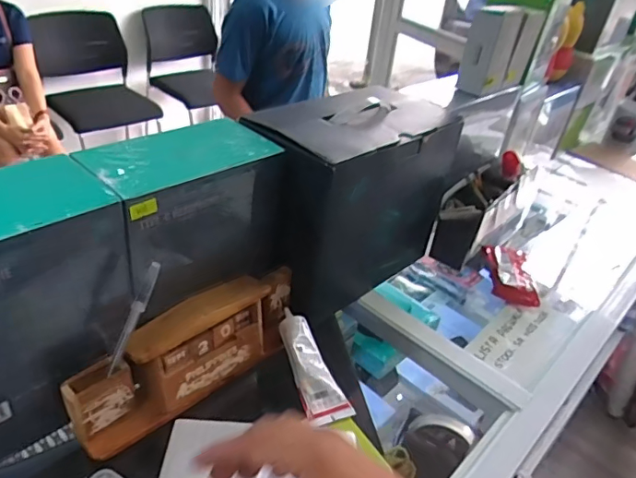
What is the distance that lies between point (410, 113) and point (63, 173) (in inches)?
14.32

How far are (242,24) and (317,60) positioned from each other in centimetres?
21.8

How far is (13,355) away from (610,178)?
1117mm

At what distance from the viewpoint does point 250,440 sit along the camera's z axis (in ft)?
1.079

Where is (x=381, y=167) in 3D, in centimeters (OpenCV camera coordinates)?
(6.1, -6.9, 49.7)

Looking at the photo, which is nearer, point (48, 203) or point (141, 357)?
point (48, 203)

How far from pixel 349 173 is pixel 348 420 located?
0.224 metres

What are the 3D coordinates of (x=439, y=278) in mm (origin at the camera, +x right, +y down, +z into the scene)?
(245, 79, 1034)

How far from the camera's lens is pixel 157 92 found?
2.705 meters

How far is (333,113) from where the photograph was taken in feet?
1.725

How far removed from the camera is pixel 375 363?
0.827m

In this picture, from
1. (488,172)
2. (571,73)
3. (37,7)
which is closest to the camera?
(488,172)

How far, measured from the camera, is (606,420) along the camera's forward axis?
1732 millimetres

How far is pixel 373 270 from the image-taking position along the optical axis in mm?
608

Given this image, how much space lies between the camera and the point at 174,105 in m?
2.738

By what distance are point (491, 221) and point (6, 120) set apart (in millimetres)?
1881

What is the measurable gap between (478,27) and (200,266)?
0.436 meters

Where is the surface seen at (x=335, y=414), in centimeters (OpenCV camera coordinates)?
(1.6, 16.0, 46.7)

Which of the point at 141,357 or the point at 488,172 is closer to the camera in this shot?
the point at 141,357

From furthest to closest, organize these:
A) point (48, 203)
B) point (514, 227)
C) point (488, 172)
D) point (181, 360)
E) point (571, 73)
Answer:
point (514, 227)
point (571, 73)
point (488, 172)
point (181, 360)
point (48, 203)

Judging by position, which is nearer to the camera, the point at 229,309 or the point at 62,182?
the point at 62,182

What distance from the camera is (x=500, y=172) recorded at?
2.356ft

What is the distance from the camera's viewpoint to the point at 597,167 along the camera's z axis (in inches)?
43.80
